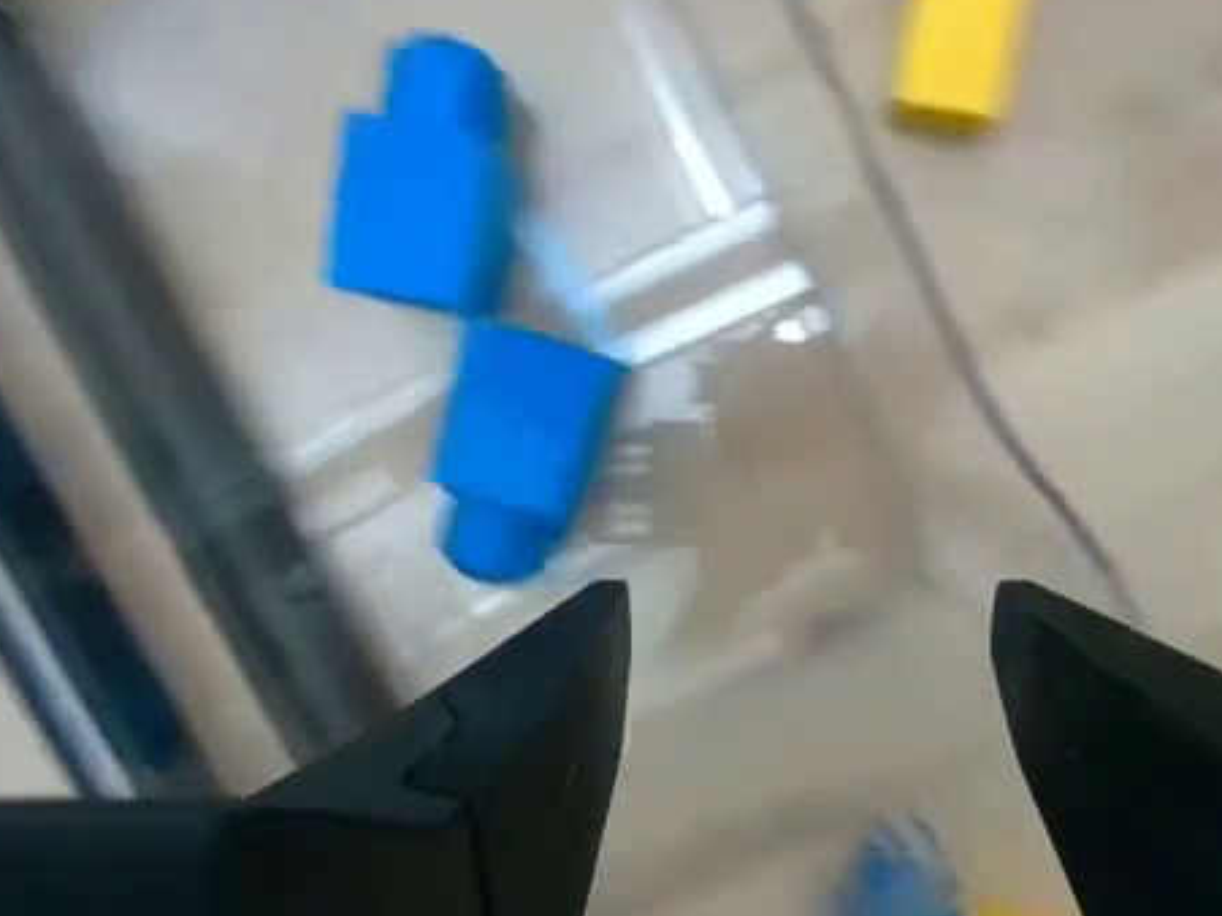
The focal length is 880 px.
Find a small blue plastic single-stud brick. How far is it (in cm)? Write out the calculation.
Pixel: (535, 394)
Edges: (482, 578), (551, 338)
Span in the image = √((551 − 482)² + (578 − 338)²) = 250 px
Real span ≈ 5.8 cm
Depth = focal length × real span / span in the image = 880 × 5.8 / 250 = 20.4 cm
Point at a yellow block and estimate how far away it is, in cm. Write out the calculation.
Pixel: (955, 82)
Edges: (904, 44), (1016, 63)
Span in the image = √((1016 − 904)² + (63 − 44)²) = 114 px
Real span ≈ 2.6 cm
Depth = focal length × real span / span in the image = 880 × 2.6 / 114 = 20.1 cm
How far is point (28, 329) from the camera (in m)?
0.23
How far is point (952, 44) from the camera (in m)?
0.20
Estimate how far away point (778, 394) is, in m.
0.23
